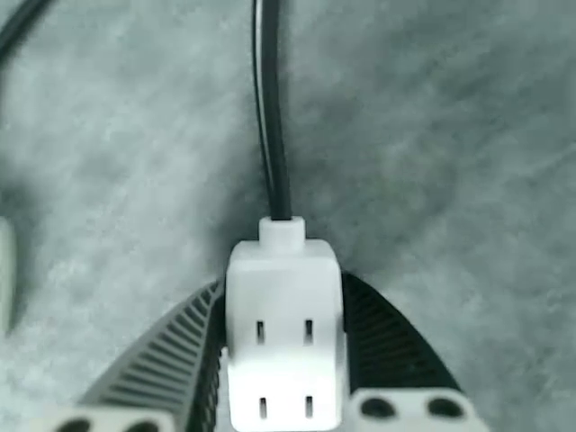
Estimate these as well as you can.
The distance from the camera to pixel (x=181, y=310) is 104 millimetres.
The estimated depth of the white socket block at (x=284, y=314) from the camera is 99 millimetres.
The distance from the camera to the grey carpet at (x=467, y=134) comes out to 106 millimetres.
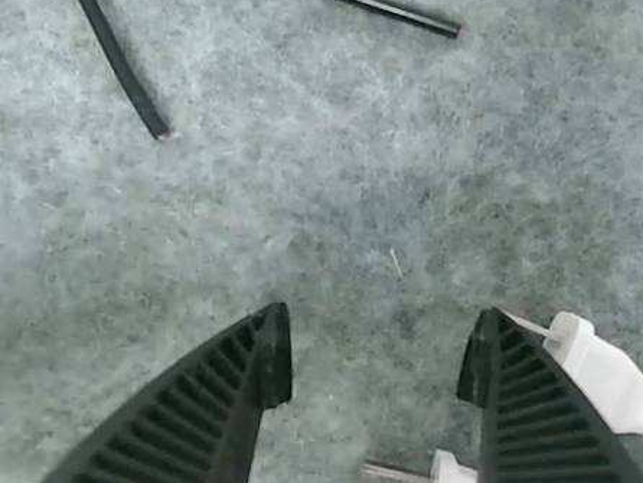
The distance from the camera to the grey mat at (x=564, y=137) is 149 millimetres.
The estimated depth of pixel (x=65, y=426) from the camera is 147 millimetres.
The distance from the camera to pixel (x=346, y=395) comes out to 147 millimetres.
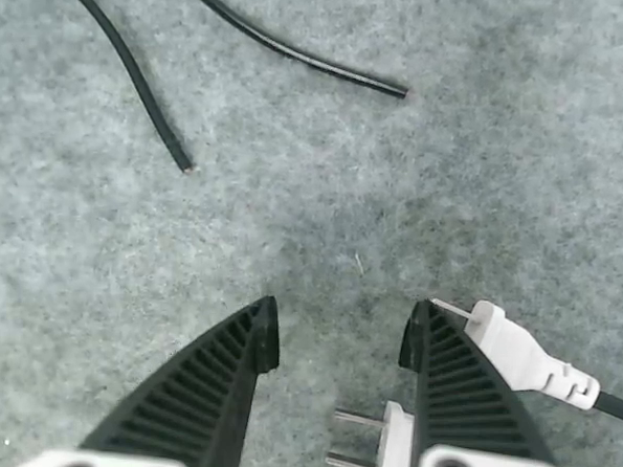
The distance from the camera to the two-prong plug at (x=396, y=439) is 136 millimetres.
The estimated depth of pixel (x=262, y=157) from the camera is 149 millimetres.
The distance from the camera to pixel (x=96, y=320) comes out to 144 millimetres.
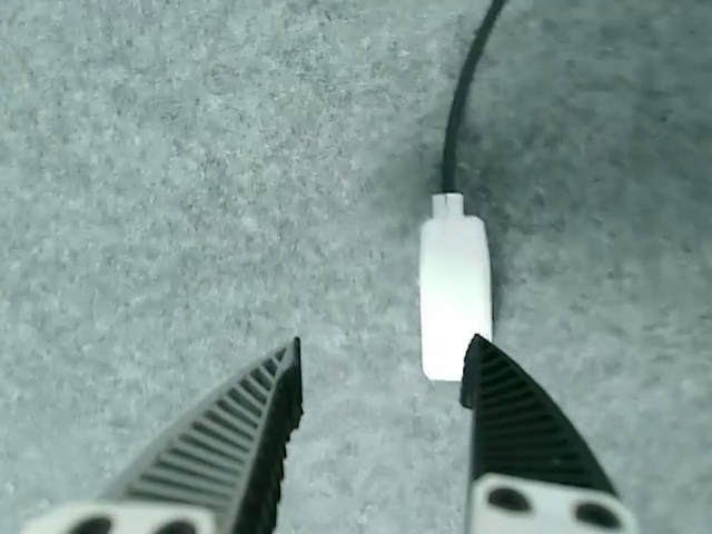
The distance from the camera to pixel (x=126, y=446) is 233 millimetres.
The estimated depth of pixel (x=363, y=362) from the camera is 195 millimetres.
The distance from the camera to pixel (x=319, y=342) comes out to 198 millimetres.
